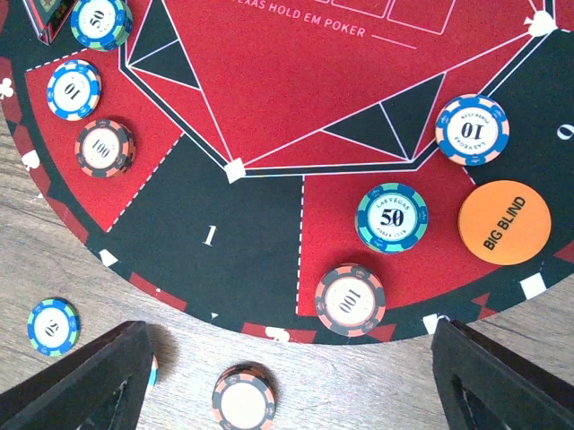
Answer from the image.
If a vertical line swept across the image from left to right, which would it hit last: the blue disc at (391, 219) or the orange disc at (505, 223)? Answer: the orange disc
Is the orange disc at (505, 223)'s pixel x-coordinate greater than half the image width? Answer: yes
